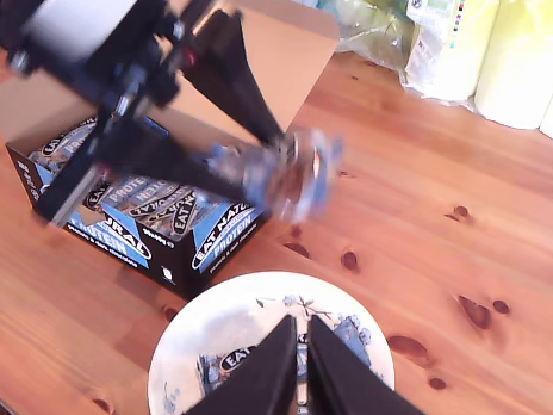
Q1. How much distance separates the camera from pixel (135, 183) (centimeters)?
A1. 54.9

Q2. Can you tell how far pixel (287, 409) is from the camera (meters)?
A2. 0.105

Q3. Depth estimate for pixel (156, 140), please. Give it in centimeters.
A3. 27.8

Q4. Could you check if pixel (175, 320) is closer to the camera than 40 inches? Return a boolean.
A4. true

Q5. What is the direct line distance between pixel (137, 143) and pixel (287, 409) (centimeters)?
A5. 19.5

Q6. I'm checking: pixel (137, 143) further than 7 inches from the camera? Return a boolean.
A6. true

